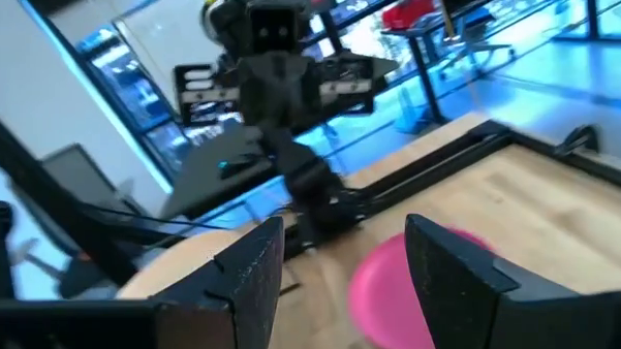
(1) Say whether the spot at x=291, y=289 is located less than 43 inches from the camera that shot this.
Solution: Yep
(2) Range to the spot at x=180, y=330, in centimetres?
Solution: Roughly 4.1 centimetres from the viewpoint.
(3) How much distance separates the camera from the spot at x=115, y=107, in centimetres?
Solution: 319.9 centimetres from the camera.
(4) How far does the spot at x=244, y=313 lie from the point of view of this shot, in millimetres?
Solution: I'd say 65 millimetres.
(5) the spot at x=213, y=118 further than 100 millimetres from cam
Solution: Yep
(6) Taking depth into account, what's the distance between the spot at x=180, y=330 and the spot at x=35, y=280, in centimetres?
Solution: Around 263.8 centimetres, point to point.
